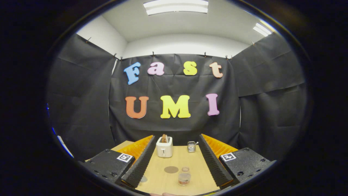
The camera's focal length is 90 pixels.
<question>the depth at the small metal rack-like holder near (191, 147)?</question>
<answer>70.0 cm</answer>
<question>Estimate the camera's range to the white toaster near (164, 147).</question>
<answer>59.8 cm</answer>
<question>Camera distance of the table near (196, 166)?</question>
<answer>46.3 cm</answer>
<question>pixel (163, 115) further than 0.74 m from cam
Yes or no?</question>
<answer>yes</answer>
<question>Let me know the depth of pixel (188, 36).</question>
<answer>140.8 cm</answer>
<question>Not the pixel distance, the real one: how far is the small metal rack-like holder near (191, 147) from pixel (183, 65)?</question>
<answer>115.4 cm</answer>
